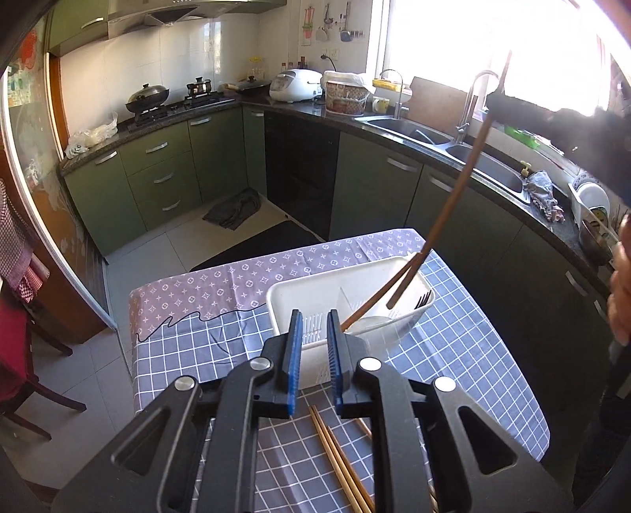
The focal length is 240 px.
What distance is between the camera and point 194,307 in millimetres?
359

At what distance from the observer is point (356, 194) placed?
1075 mm

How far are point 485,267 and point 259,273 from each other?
777mm

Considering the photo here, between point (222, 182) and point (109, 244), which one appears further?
point (222, 182)

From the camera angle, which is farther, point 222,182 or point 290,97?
point 222,182

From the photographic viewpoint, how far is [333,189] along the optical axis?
3.844ft

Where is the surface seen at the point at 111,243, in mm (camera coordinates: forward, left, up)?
(1254, 1401, 106)

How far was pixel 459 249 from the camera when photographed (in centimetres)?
78.3

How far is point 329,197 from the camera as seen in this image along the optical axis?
48.32 inches

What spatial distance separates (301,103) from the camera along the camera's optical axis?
1196 millimetres

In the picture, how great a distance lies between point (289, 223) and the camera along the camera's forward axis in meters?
1.67

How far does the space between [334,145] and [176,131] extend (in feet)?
3.28

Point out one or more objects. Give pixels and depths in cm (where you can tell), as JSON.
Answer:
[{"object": "white caddy", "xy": [300, 290], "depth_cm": 21.7}, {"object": "checked tablecloth", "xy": [465, 355], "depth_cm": 31.4}, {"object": "brown chopstick", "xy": [379, 294]}]

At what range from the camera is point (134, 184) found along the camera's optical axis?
1.18 meters

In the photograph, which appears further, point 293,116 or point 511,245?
point 293,116

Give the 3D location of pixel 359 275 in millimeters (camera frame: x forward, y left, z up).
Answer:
(232, -45, -16)

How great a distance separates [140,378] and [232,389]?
13.10 inches

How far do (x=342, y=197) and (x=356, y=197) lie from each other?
0.09 m
